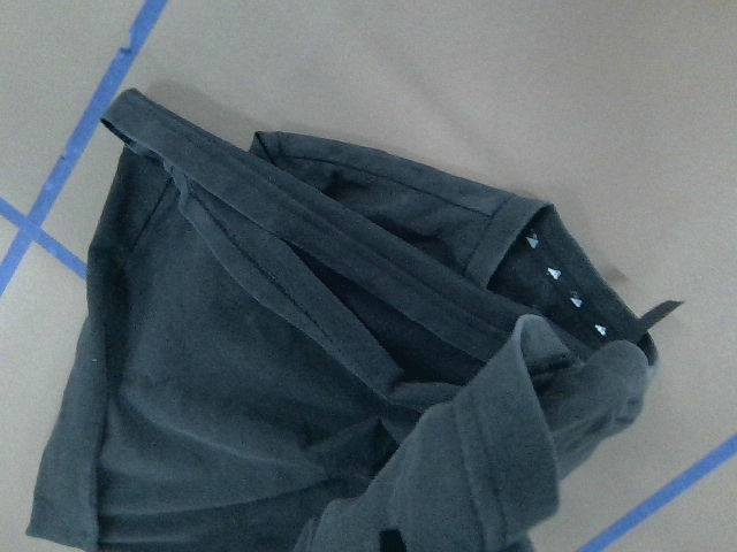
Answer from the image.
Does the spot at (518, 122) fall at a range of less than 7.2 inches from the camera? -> Nope.
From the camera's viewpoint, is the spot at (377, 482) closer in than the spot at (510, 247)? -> Yep.
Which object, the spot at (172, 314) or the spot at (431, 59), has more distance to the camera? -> spot at (172, 314)
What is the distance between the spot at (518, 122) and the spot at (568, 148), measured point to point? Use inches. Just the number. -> 1.1
